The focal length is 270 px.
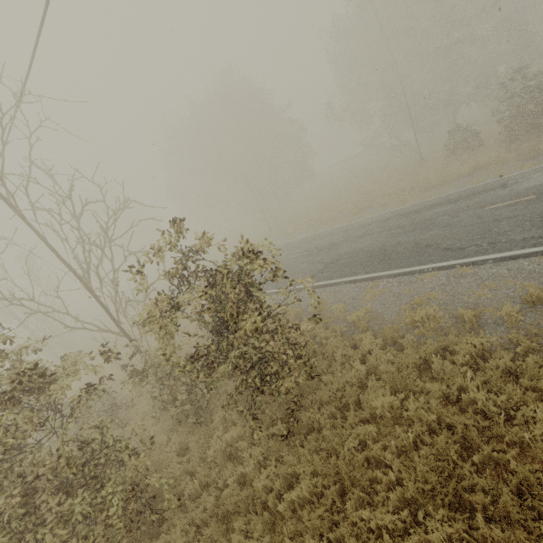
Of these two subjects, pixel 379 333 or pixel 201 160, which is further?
pixel 201 160

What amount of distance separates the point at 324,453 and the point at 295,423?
2.76 feet

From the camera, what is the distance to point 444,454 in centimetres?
466

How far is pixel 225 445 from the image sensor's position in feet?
23.1

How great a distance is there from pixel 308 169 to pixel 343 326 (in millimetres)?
28861

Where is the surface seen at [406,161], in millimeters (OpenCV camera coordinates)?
(12445, -10105, 24969)

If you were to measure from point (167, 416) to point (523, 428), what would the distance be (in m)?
9.65

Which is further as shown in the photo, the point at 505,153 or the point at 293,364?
the point at 505,153

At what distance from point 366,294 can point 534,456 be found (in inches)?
241

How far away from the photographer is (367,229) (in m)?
15.1

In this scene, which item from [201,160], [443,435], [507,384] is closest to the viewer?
[443,435]

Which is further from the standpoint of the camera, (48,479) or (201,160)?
(201,160)

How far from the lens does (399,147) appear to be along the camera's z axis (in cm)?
2148

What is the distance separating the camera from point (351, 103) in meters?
33.7

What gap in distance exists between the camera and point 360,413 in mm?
6363

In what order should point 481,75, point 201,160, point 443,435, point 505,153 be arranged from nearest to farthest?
point 443,435 < point 505,153 < point 481,75 < point 201,160

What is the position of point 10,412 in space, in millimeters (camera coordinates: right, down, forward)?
(-4298, 2327, 4473)

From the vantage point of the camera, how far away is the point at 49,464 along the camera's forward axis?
452 cm

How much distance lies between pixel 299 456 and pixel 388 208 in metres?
15.3

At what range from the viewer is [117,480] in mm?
5566

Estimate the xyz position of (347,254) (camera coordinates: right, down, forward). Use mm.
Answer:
(3767, -821, 13469)

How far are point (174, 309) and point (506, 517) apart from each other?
246 inches
